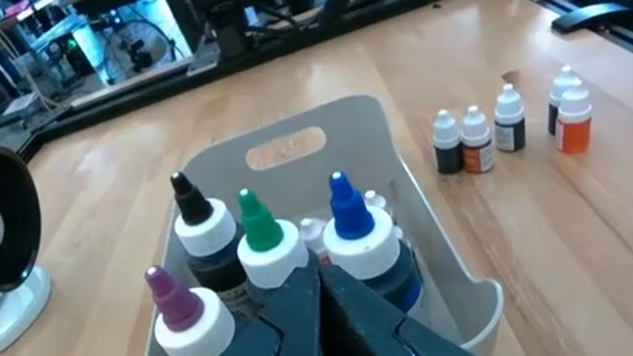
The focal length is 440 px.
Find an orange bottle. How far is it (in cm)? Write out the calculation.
Pixel: (573, 114)
Opposite edges: (571, 153), (577, 80)
Apparent span = √((577 − 571)² + (153 − 80)²) = 73 px
Physical span ≈ 4.8 cm
Distance from the camera = focal length × physical span ÷ apparent span = 440 × 4.8 ÷ 73 = 28.9 cm
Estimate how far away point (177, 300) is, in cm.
15.3
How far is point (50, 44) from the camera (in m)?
3.62
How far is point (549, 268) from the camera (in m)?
0.23
